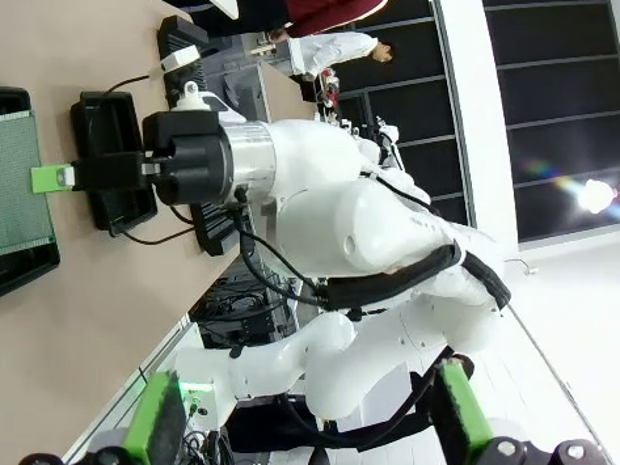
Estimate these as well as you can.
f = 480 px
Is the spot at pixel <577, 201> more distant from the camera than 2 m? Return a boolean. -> true
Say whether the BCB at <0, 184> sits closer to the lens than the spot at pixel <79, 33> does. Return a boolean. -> true
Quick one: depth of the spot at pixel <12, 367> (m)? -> 0.397 m
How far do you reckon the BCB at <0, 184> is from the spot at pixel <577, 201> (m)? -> 5.684 m
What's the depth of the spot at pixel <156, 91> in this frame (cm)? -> 83.9 cm
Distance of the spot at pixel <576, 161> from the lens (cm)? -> 480.6 cm
